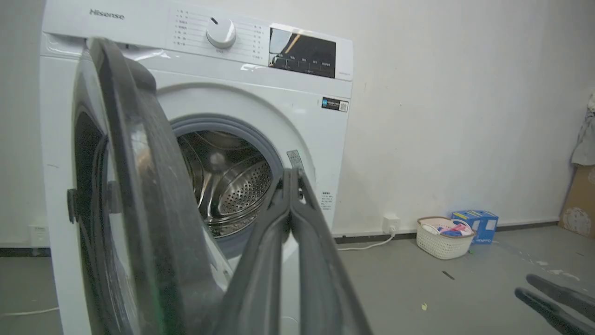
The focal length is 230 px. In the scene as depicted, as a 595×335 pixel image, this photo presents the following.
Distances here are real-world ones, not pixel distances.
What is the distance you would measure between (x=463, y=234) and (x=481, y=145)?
1.987ft

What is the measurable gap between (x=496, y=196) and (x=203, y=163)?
195.1 cm

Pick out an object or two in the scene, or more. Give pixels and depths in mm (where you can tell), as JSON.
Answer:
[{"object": "blue box", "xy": [478, 224], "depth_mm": 1395}, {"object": "white washing machine", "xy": [261, 93], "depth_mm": 480}, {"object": "washing machine door", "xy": [139, 186]}]

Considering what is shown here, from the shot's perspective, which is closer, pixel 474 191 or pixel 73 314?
pixel 73 314

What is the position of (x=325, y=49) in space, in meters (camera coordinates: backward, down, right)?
(-0.503, -0.252, 0.070)

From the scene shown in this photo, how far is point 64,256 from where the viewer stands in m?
0.431

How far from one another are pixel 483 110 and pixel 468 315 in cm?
116.5

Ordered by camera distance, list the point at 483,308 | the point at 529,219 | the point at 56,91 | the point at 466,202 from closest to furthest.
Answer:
the point at 56,91
the point at 483,308
the point at 466,202
the point at 529,219

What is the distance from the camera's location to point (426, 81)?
1210 mm

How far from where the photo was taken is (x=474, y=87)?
1.305 m

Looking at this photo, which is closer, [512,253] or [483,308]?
[483,308]

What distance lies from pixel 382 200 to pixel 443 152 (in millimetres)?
481

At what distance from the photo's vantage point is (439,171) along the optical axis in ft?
4.492

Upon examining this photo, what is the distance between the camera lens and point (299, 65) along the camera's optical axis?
0.491m

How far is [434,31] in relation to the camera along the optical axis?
1.159m

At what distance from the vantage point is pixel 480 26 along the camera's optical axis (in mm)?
1227

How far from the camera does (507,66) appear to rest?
52.94 inches

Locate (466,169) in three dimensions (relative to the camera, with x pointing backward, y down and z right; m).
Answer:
(-1.428, 0.050, 1.119)
